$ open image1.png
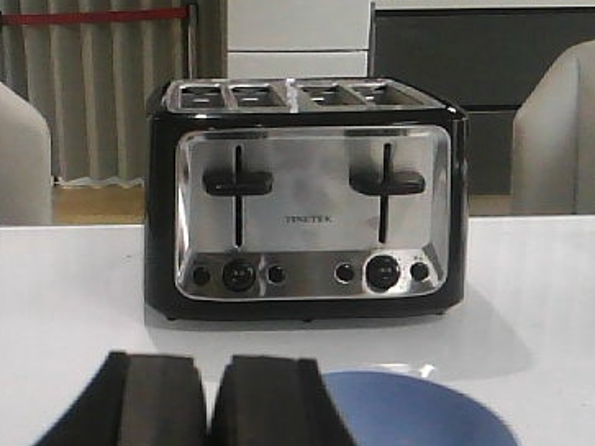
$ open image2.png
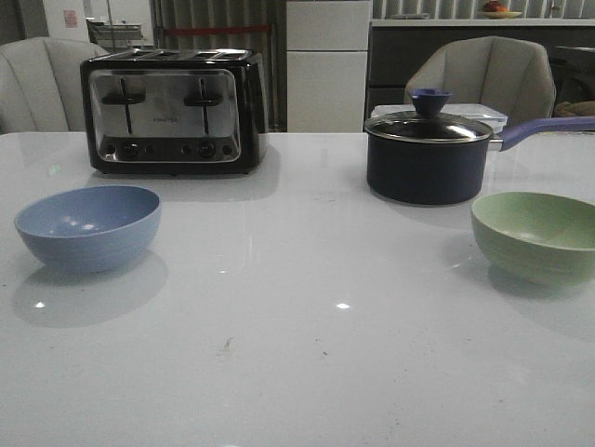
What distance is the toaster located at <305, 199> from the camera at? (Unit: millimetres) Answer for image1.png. 630
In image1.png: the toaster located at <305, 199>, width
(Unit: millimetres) 253
